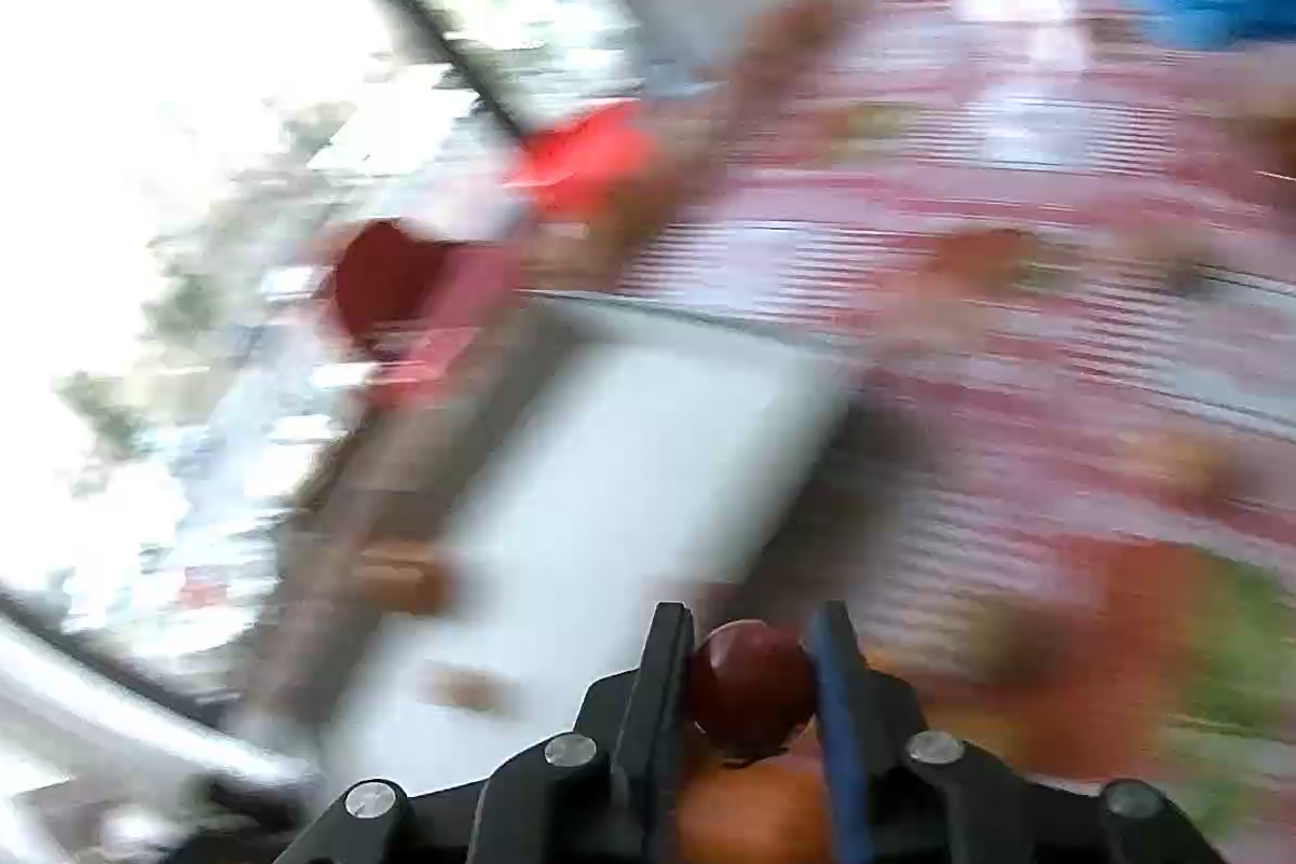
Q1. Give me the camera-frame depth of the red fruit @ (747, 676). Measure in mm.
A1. 99 mm

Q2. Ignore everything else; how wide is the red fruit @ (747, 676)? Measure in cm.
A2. 2.1 cm

